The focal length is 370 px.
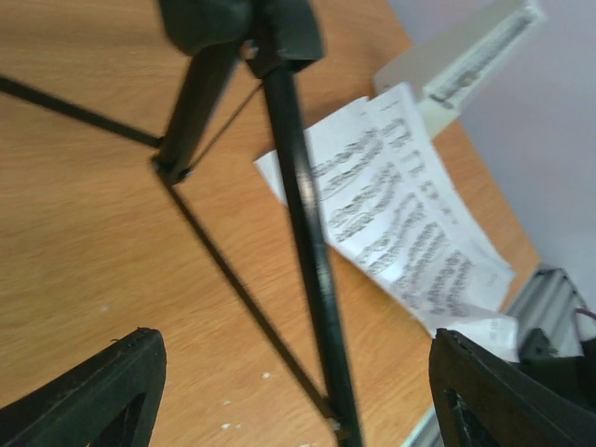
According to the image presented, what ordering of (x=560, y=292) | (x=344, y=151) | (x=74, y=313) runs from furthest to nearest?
(x=560, y=292) > (x=344, y=151) > (x=74, y=313)

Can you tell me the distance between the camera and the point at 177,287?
0.825 ft

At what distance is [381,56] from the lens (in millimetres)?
589

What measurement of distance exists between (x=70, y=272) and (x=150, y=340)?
0.534 feet

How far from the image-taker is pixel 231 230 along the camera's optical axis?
29.4cm

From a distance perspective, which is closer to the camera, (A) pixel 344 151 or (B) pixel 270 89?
(B) pixel 270 89

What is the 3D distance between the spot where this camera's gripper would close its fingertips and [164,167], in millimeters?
133

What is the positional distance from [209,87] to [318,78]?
0.339m

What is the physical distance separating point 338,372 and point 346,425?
0.021m

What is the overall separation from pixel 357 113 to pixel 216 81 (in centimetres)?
29.0

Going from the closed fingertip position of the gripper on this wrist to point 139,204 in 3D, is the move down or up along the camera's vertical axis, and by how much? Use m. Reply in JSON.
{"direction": "up", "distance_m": 0.045}

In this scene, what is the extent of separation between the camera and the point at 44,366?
19.4 centimetres

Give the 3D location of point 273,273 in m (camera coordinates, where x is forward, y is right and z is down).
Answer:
(0.301, -0.018, 0.043)

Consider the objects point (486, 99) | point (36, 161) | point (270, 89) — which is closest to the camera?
point (270, 89)

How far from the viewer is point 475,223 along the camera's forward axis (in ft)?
1.663

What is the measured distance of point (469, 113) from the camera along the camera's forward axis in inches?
26.83

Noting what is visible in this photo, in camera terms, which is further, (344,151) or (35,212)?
(344,151)

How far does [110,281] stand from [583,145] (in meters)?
0.703

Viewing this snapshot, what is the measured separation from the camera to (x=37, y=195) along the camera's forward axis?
225mm

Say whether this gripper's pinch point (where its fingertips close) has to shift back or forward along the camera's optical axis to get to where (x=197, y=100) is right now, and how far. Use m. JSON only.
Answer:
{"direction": "forward", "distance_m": 0.058}

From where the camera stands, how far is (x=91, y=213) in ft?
0.783

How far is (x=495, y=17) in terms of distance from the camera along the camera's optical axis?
40.6 centimetres

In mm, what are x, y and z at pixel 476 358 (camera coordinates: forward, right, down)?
(77, 39, 29)

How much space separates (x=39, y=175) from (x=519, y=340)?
554 millimetres

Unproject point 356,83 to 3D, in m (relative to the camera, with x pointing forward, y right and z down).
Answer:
(0.506, 0.085, -0.191)

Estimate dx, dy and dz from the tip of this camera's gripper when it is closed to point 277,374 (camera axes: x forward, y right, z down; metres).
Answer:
(0.172, -0.013, 0.080)
